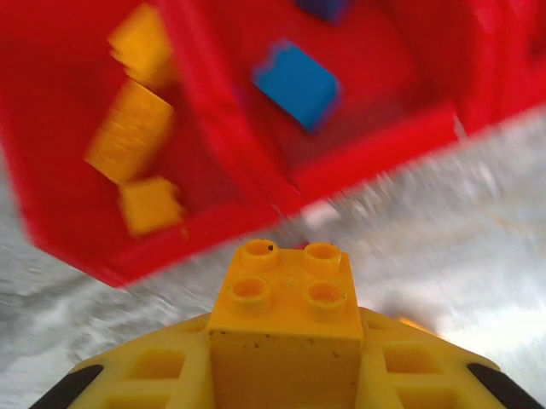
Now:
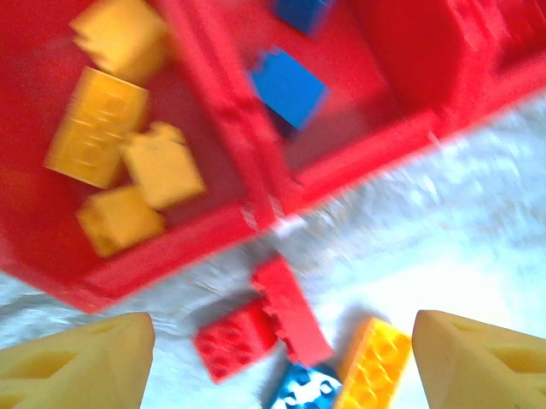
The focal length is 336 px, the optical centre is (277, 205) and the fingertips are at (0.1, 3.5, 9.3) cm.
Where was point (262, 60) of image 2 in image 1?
[273, 56]
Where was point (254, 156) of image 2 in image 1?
[235, 157]
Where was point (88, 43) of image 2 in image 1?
[120, 57]
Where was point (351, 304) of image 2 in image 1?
[383, 301]
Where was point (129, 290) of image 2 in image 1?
[149, 271]
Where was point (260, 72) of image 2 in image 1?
[271, 69]
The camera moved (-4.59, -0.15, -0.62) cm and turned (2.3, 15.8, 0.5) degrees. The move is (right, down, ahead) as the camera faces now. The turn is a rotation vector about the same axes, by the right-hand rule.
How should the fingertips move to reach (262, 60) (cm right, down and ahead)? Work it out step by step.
Same point in image 1: (273, 56)
Lens distortion: small
With the camera's turn undone = (273, 56) rotated by (-2.3, -15.8, -0.5) degrees = (177, 66)
Shift in x = 177 - 262 = -85 px
Pixels from centre = 177 - 277 = -100 px
Depth = (focal length * move right - pixels from centre * move ahead) / shift = (336 * (-4.59) - (-100) * (-0.62)) / (-85) = (-1542.24 - 62) / (-85) = -1604.24 / (-85) = 18.9 cm
Right of the camera = (x - centre x) * depth / focal length = (262 - 277) * 18.9 / 336 = -0.8 cm
Down from the camera = (y - centre y) * depth / focal length = (60 - 205) * 18.9 / 336 = -8.2 cm
From the fingertips = (right, down, depth) - fingertips = (-0.8, -8.2, 18.9) - (0.1, 3.5, 9.3) = (-0.9, -11.7, 9.6) cm
Is that point where the fingertips would close? no
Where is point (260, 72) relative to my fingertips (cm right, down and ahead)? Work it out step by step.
Same point in image 1: (271, 69)
Lens distortion: small
With the camera's turn undone = (271, 69) rotated by (-2.3, -15.8, -0.5) degrees = (175, 79)
Shift in x = 175 - 260 = -85 px
Pixels from centre = 175 - 277 = -102 px
Depth = (focal length * move right - pixels from centre * move ahead) / shift = (336 * (-4.59) - (-102) * (-0.62)) / (-85) = (-1542.24 - 63.24) / (-85) = -1605.48 / (-85) = 18.9 cm
Right of the camera = (x - centre x) * depth / focal length = (260 - 277) * 18.9 / 336 = -1.0 cm
Down from the camera = (y - centre y) * depth / focal length = (72 - 205) * 18.9 / 336 = -7.5 cm
From the fingertips = (right, down, depth) - fingertips = (-1.0, -7.5, 18.9) - (0.1, 3.5, 9.3) = (-1.1, -11.0, 9.6) cm
Is that point where the fingertips would close? no
